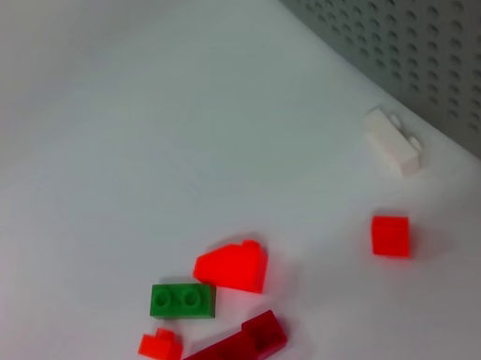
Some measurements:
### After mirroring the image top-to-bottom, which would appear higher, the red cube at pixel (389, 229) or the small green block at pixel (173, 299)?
The small green block.

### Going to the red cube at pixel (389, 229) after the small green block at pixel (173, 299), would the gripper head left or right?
Right.

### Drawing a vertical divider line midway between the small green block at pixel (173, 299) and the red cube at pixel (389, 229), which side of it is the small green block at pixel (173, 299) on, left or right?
Left.

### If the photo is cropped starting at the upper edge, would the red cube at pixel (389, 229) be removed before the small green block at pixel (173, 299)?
Yes.

